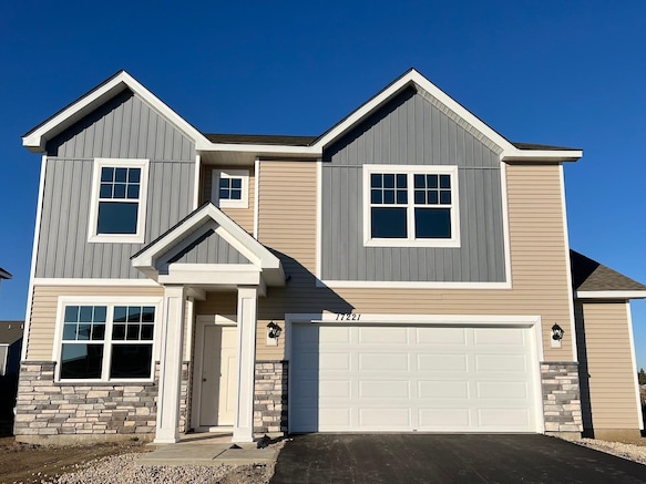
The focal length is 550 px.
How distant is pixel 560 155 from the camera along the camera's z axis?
1178 cm

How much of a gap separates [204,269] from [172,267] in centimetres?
56

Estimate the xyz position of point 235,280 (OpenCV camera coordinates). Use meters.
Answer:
(-1.52, 0.67, 9.57)

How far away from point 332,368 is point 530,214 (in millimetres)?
5301

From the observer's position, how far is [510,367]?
36.5 ft

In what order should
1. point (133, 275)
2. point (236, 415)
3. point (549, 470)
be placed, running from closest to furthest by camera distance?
point (549, 470) → point (236, 415) → point (133, 275)

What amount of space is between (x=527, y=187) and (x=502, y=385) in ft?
13.9

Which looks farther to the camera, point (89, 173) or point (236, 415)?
point (89, 173)

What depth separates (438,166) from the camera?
11.8 metres

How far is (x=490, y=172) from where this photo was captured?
11.9 m

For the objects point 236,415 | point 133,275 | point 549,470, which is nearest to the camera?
point 549,470

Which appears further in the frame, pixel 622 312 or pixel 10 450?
pixel 622 312

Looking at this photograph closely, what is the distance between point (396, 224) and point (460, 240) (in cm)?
138

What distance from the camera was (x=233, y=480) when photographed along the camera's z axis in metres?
7.10

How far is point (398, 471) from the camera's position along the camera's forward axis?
25.0 feet

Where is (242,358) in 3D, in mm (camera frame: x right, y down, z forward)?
(-1395, 2008, 9502)

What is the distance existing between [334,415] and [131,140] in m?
7.08

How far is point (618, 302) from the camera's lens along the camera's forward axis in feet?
38.2

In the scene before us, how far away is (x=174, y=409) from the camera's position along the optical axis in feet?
30.6

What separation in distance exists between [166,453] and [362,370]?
415 cm

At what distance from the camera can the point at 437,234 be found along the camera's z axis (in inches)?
454

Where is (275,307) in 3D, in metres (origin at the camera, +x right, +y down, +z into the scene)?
(-0.95, 1.31, 11.00)

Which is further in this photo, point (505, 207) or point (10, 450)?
point (505, 207)
